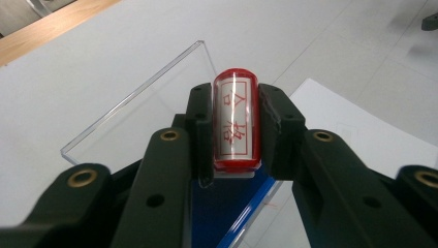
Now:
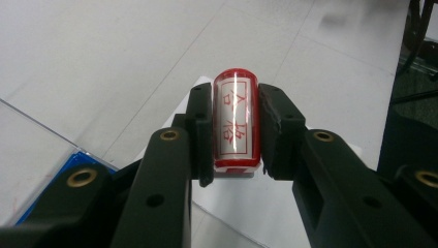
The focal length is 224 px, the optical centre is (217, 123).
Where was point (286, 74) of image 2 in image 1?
[375, 86]
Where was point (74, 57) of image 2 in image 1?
[217, 53]
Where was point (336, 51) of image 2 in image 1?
[421, 74]
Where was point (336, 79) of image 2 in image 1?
[419, 95]
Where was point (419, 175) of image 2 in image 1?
on the gripper
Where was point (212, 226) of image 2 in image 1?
hidden
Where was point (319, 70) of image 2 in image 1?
[404, 87]
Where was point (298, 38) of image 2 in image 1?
[386, 61]
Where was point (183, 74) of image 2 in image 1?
[294, 75]
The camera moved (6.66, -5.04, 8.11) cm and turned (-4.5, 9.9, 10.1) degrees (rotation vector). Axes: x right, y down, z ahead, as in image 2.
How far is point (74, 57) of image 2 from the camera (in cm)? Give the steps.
Same point in image 1: (217, 53)
Lens distortion: small
Without the rotation = (217, 53) rotated by (4.5, -9.9, -10.1) degrees = (163, 36)
Disparity in x = 163 - 74 = 89 px
Pixels from centre = 163 - 217 = -54 px
Depth = (focal length * move right - pixels from centre * move ahead) / disparity = (224 * 6.66 - (-54) * 8.11) / 89 = (1491.84 - (-437.94)) / 89 = 1929.78 / 89 = 21.7 cm
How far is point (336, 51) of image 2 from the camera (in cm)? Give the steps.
Same point in image 1: (421, 74)
Lens distortion: small
Without the rotation = (421, 74) rotated by (4.5, -9.9, -10.1) degrees = (352, 34)
Disparity in y = 34 - 51 = -17 px
Pixels from centre = 34 - 123 = -89 px
Depth = (focal length * move down - pixels from centre * move ahead) / disparity = (224 * (-5.04) - (-89) * 8.11) / (-17) = (-1128.96 - (-721.79)) / (-17) = -407.17 / (-17) = 24.0 cm
